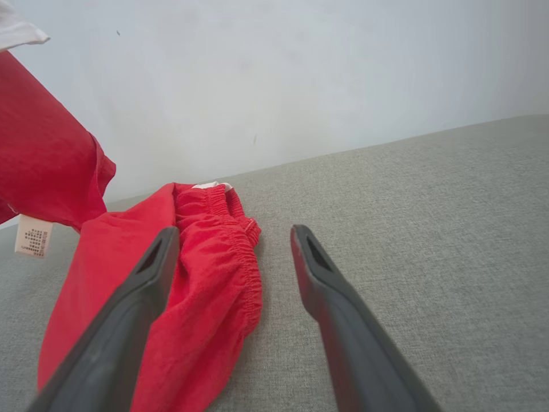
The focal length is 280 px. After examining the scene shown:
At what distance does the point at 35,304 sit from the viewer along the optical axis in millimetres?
238

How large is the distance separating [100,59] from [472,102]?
641 mm

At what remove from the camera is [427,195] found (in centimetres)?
26.1

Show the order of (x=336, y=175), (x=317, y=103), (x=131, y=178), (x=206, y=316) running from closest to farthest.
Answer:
1. (x=206, y=316)
2. (x=336, y=175)
3. (x=317, y=103)
4. (x=131, y=178)

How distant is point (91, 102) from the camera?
0.492 m

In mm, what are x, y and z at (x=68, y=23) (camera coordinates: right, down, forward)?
(-348, -311, 425)

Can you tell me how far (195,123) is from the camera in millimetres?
514

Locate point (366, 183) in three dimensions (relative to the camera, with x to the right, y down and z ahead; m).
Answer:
(0.094, -0.022, 0.297)

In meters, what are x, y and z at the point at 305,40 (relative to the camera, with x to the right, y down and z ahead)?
(0.048, -0.262, 0.446)

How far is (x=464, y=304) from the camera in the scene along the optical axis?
0.171 metres

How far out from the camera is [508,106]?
19.45 inches

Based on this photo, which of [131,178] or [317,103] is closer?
[317,103]

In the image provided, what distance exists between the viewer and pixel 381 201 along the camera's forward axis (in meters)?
0.266

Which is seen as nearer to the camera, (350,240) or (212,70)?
(350,240)

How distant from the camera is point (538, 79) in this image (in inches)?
18.44

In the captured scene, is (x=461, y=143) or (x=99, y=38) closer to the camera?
(x=461, y=143)

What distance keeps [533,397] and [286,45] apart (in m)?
0.479

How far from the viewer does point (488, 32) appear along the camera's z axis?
43.6cm

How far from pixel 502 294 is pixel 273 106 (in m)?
0.421

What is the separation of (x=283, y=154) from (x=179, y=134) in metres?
0.205

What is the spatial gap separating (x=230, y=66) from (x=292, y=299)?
41.2cm

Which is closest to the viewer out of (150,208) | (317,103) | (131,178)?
(150,208)

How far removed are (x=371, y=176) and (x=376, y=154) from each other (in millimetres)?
65
